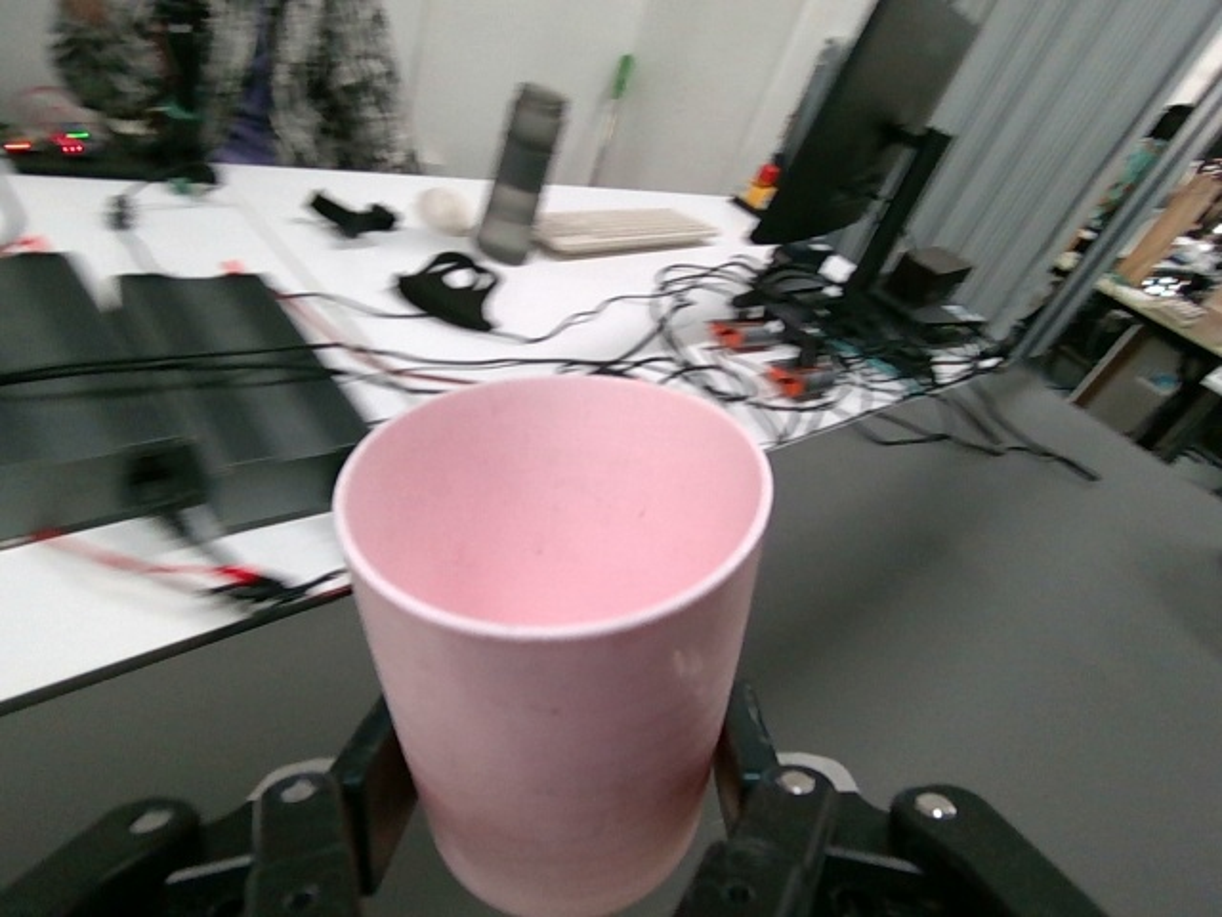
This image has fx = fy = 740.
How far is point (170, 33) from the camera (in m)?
0.78
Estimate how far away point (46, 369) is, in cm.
45.7
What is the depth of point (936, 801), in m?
0.11
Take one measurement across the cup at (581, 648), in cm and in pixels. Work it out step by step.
Actual size ~ 5.7 cm
Endpoints: (358, 602), (732, 679)
Size in the image = sqrt((732 - 358)**2 + (679 - 602)**2) = 382 px
